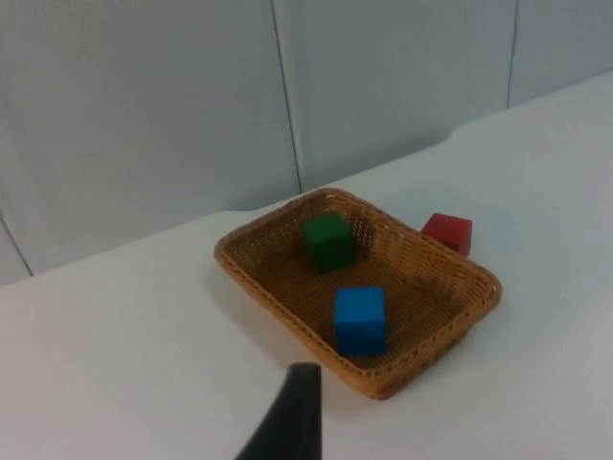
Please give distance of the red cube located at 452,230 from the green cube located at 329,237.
5.7 in
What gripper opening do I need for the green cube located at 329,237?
2.1 in
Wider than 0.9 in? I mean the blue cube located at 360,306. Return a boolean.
true
